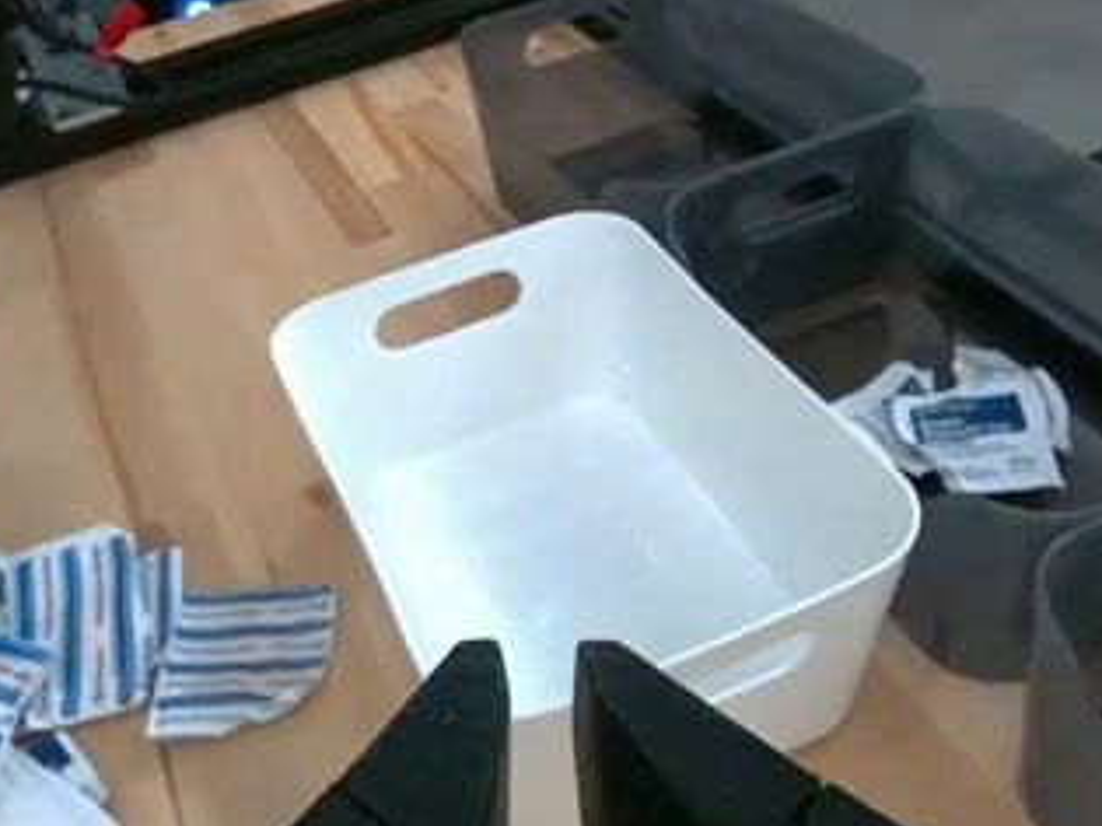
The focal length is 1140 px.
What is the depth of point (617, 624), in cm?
38.0
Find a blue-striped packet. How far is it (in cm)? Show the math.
Location: (246, 656)
Edges: (162, 668), (326, 658)
Span in the image = sqrt((326 - 162)^2 + (668 - 658)^2) = 164 px
Actual span ≈ 5.7 cm
Distance = focal length * actual span / span in the image = 1140 * 5.7 / 164 = 39.6 cm
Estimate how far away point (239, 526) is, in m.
0.444
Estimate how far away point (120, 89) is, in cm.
71.0
